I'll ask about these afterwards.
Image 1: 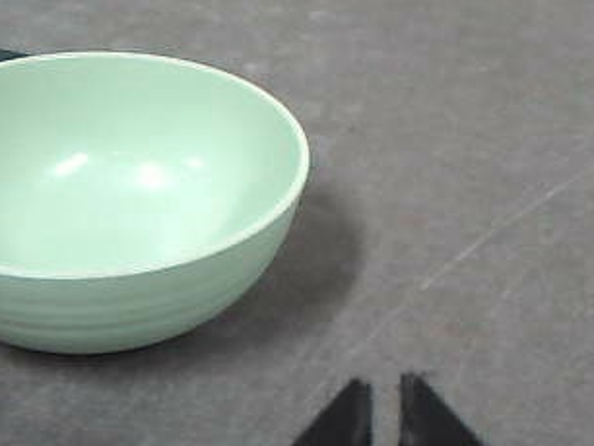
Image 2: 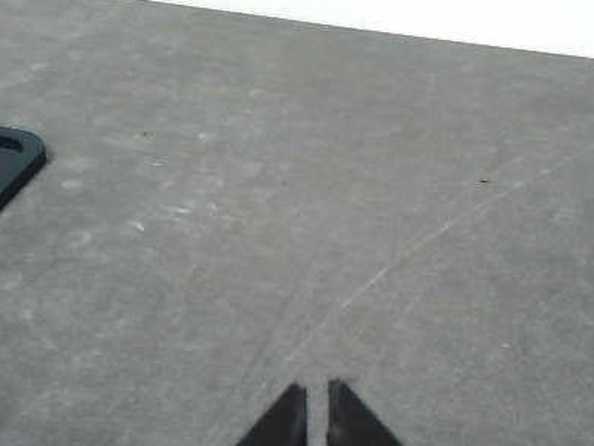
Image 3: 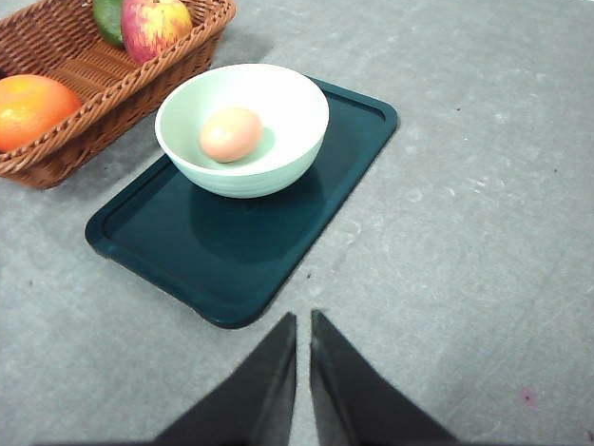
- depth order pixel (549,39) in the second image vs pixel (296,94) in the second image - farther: Pixel (549,39) in the second image.
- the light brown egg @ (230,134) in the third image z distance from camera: 35.5 cm.
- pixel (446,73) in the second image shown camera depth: 62.2 cm.
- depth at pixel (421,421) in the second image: 27.5 cm.
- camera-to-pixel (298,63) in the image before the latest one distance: 60.8 cm.
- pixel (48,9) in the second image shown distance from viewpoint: 66.9 cm.
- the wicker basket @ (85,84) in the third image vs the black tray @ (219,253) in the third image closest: The black tray.
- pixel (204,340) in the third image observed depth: 29.0 cm.
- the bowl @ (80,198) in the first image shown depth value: 35.8 cm.
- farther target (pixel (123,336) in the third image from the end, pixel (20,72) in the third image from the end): Pixel (20,72) in the third image from the end.
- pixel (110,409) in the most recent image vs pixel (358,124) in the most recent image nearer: Pixel (110,409) in the most recent image.
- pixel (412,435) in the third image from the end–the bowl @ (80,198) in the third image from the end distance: 27.4 cm.
